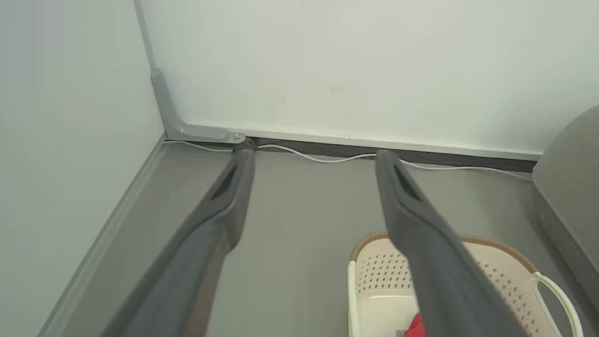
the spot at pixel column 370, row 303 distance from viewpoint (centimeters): 50.6
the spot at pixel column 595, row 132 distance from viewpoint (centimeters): 47.9
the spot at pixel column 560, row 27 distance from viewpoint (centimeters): 53.5
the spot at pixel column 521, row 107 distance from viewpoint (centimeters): 65.7
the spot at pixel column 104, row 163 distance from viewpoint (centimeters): 48.6
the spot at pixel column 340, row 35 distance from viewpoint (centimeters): 56.8
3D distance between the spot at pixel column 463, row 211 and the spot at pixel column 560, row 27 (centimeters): 41.1
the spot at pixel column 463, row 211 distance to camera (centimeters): 65.9
